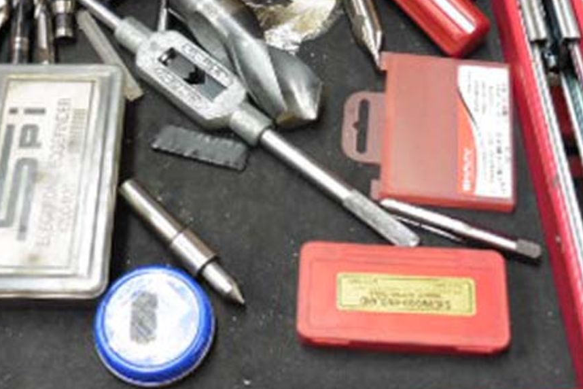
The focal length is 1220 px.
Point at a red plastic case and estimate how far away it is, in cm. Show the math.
Location: (403, 298)
Endpoints: (301, 290), (507, 306)
Apparent size = sqrt((507 - 301)**2 + (306 - 290)**2) = 207 px
Actual size ~ 9.5 cm
Depth = focal length * actual size / apparent size = 1220 * 9.5 / 207 = 56.0 cm
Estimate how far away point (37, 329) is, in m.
0.569
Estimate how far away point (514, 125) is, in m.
0.622
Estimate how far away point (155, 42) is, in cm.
63.4
